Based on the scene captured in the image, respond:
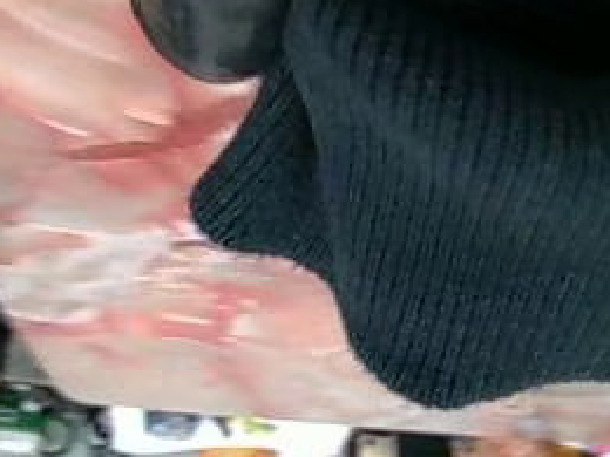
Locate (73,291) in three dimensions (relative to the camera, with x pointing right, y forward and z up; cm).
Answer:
(-10.5, 42.7, -2.9)

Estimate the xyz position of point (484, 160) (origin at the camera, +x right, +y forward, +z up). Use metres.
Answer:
(0.013, 0.068, 0.005)

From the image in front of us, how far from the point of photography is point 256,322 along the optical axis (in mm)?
450

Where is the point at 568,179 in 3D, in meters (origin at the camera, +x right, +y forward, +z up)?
(0.019, 0.070, 0.004)

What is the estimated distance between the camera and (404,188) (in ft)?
0.24

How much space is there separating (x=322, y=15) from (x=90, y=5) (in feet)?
0.56

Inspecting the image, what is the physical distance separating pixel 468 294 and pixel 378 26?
0.03 meters

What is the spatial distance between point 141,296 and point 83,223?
0.08 metres

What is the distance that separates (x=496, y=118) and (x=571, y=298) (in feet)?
0.07

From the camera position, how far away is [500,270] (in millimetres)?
77

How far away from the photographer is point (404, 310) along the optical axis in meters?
0.09

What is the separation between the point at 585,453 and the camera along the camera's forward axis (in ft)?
3.89

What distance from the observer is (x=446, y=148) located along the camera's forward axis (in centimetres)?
6.7

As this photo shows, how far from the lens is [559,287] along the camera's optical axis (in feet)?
0.26

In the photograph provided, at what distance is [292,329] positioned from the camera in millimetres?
458

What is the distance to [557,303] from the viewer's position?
0.08 m
